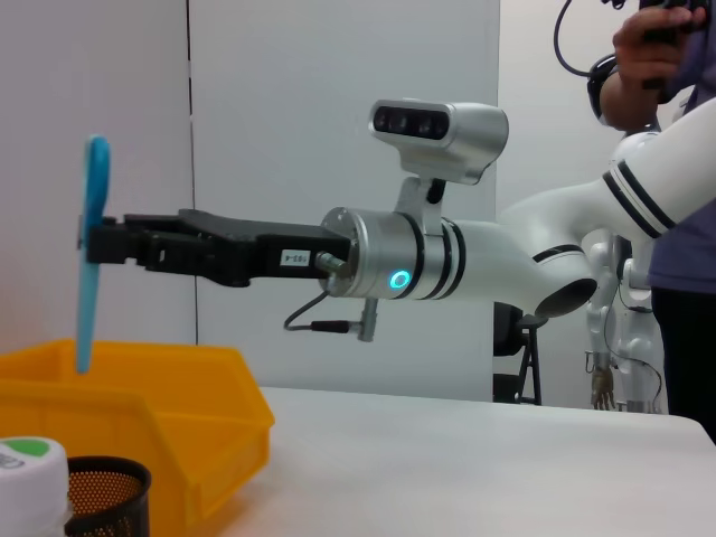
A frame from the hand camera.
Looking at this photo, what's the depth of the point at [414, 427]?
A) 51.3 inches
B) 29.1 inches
B)
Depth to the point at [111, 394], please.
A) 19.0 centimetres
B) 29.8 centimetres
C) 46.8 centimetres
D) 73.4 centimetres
C)
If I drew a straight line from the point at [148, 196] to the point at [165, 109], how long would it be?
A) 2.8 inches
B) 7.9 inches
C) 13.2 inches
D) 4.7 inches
D)
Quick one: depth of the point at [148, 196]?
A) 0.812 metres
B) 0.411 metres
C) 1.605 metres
A)
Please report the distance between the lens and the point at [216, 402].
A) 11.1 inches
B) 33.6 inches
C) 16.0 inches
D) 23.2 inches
D)
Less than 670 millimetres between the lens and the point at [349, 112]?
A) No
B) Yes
A)
